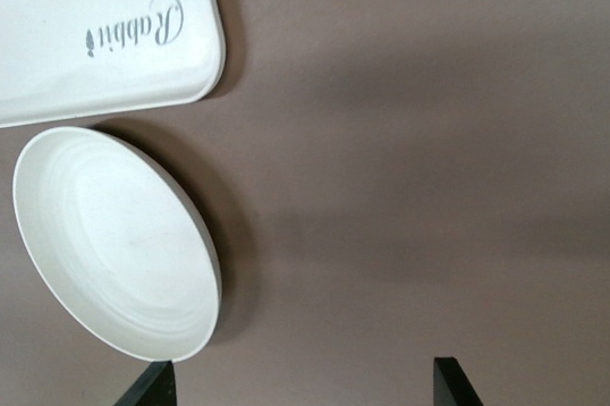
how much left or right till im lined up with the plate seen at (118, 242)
Left by 16.3 cm.
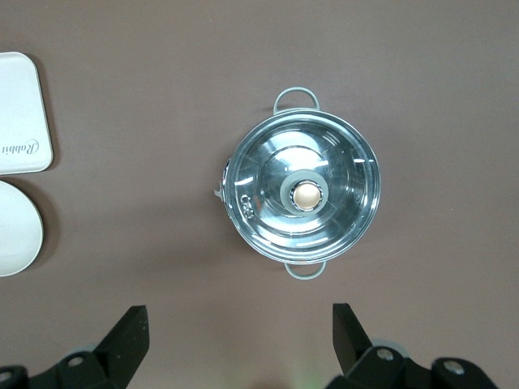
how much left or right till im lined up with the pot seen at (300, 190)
Right by 6.7 cm.
